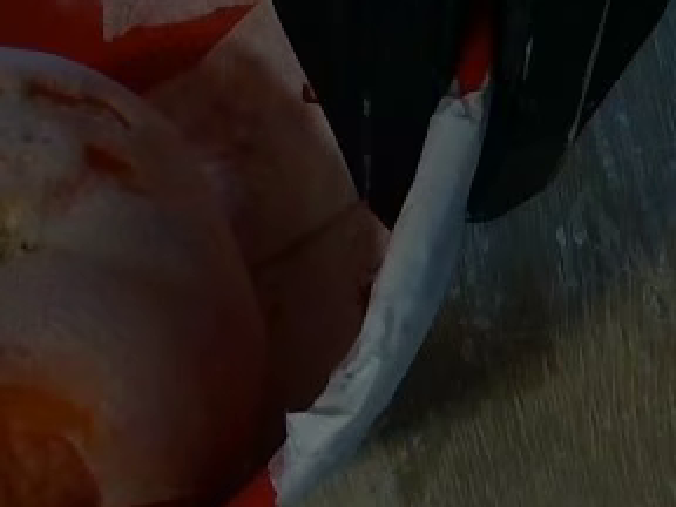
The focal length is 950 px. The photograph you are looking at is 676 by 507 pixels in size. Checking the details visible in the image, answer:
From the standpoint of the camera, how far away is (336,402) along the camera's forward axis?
0.289ft

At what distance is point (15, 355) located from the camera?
0.10m

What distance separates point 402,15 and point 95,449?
2.19 inches

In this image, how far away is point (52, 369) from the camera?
0.10 m

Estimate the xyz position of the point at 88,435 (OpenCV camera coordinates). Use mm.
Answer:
(-26, 19, 98)

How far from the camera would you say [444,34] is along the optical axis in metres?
0.07

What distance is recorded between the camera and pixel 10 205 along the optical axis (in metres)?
0.11

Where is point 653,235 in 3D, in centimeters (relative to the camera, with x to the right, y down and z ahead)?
(6.4, -0.3, 19.1)

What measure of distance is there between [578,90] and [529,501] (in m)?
0.13

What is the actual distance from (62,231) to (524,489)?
0.12 m

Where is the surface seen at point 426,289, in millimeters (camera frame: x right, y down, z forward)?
(7, 3, 79)

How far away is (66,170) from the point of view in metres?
0.12

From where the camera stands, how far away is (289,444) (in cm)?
9.2

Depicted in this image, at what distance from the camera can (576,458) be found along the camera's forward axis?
0.19 meters

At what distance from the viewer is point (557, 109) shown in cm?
7.9
